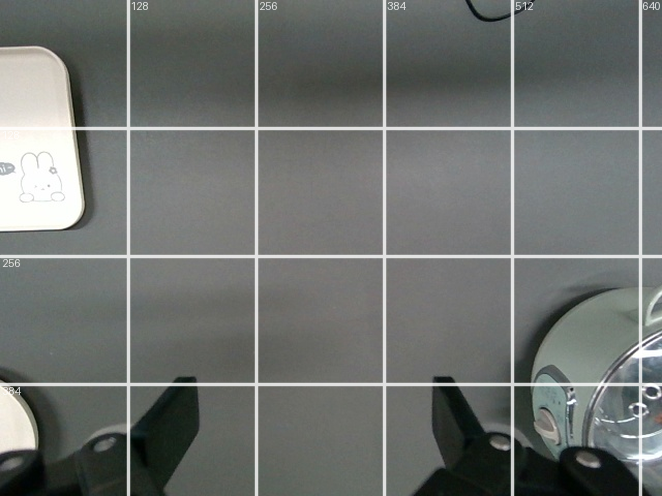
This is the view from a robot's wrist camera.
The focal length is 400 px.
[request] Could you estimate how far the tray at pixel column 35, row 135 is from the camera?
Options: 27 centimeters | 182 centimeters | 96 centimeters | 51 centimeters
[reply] 51 centimeters
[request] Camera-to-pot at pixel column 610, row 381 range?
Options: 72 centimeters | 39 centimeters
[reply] 39 centimeters
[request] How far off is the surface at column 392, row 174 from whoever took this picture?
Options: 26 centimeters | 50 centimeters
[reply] 50 centimeters
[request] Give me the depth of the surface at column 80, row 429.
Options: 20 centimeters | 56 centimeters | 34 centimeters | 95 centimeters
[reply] 56 centimeters
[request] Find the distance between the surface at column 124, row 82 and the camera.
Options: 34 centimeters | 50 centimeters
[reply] 50 centimeters
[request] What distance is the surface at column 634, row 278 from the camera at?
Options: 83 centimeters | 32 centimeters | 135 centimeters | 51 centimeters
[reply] 51 centimeters
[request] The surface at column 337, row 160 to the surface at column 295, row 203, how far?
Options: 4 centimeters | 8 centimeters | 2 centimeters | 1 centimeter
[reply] 8 centimeters
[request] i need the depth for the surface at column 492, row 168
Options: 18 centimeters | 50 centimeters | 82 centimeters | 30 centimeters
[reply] 50 centimeters
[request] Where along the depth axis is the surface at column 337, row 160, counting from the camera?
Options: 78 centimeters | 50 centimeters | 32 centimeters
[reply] 50 centimeters
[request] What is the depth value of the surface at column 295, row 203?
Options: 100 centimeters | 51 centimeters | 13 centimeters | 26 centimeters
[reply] 51 centimeters
